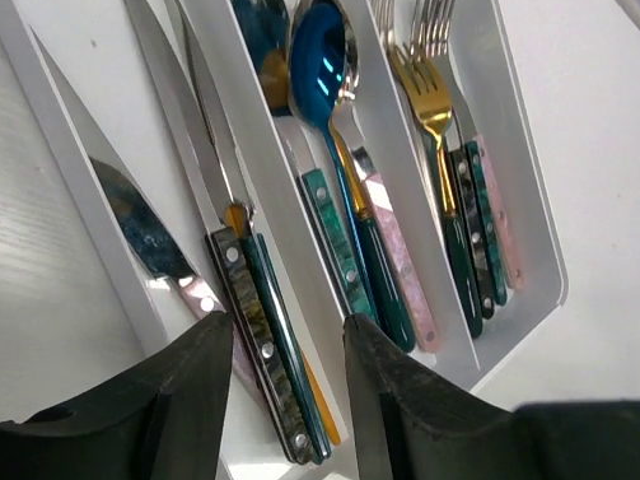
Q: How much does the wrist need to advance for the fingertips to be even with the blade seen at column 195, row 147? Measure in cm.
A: 9.5 centimetres
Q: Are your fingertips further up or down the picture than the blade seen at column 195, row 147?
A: down
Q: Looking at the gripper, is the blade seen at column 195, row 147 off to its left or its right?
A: left
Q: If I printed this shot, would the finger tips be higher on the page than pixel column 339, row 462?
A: yes
